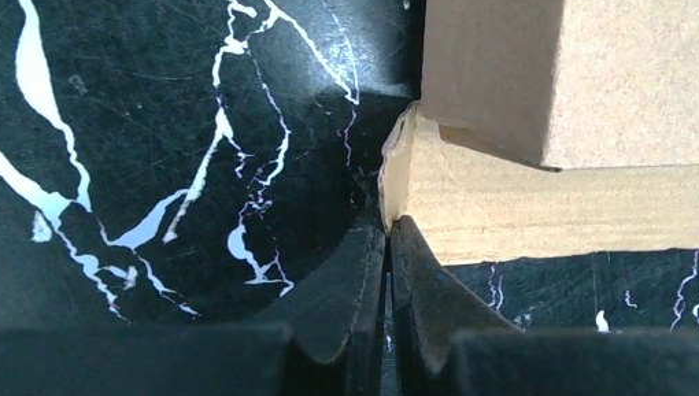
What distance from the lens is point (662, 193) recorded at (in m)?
0.178

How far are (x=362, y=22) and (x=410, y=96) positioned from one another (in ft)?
0.075

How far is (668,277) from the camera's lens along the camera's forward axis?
200 mm

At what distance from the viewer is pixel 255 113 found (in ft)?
0.467

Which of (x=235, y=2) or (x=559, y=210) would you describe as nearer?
(x=235, y=2)

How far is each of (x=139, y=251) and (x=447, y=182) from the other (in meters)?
0.081

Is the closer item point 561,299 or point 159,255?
point 159,255

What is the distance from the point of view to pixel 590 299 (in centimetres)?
19.5

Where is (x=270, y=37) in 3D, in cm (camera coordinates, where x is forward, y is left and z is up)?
(13.5, 1.8, 3.7)

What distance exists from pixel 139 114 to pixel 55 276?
0.150 feet

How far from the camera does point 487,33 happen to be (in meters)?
0.105

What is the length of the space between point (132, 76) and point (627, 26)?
0.333ft

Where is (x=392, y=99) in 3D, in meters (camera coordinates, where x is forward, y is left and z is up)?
(0.148, -0.011, 0.025)

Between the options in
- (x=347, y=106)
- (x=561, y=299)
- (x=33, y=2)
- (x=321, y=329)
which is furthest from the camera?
(x=561, y=299)

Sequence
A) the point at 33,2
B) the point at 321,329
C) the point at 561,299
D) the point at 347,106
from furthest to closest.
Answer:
the point at 561,299, the point at 347,106, the point at 33,2, the point at 321,329

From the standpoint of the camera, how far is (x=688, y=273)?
20.2 centimetres

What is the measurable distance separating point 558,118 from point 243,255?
3.77 inches

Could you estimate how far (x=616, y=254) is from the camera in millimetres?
190

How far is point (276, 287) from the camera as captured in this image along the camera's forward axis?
0.165m

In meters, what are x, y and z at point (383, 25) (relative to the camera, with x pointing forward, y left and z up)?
(0.140, -0.008, 0.042)

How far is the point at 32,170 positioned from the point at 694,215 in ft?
0.624

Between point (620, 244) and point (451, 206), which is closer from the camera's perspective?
point (451, 206)

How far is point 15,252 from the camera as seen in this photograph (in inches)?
5.69
